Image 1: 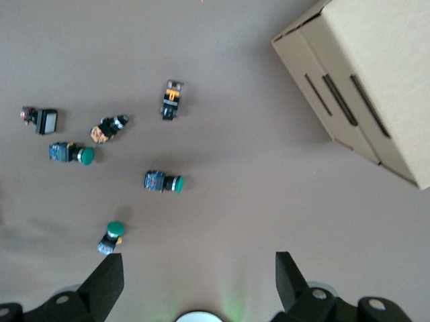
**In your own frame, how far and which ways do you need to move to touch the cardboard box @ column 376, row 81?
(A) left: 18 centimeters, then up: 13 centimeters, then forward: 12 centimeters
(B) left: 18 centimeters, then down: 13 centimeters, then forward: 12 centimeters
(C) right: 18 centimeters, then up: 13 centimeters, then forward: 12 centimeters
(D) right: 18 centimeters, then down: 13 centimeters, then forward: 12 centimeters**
(C) right: 18 centimeters, then up: 13 centimeters, then forward: 12 centimeters

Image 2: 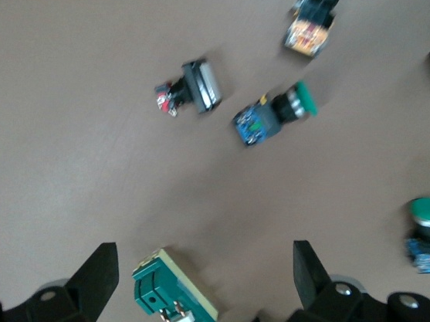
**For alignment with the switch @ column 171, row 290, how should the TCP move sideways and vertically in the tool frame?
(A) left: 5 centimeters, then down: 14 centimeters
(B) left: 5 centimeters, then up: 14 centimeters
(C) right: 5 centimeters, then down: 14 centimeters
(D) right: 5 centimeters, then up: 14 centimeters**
(A) left: 5 centimeters, then down: 14 centimeters

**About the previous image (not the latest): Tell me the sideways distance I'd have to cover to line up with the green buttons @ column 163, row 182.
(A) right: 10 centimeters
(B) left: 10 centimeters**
(B) left: 10 centimeters

